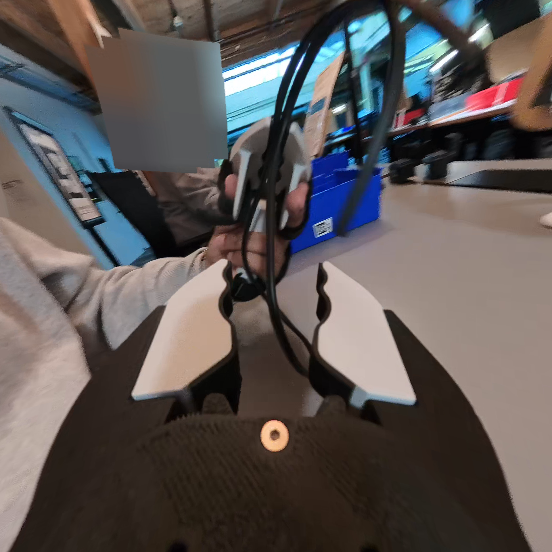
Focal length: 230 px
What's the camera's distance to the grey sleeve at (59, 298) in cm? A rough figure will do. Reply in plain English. I'd say 28 centimetres.
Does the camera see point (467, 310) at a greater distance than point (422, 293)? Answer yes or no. No
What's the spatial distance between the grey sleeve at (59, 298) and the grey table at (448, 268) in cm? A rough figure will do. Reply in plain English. Somewhere around 49 centimetres.
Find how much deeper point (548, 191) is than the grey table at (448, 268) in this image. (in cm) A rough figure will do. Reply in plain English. Approximately 9 centimetres.
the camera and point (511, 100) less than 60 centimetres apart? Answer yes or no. No
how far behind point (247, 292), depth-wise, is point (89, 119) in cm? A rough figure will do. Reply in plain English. Point (89, 119) is 453 centimetres farther back.
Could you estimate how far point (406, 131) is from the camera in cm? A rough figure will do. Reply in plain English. 216 centimetres, roughly.
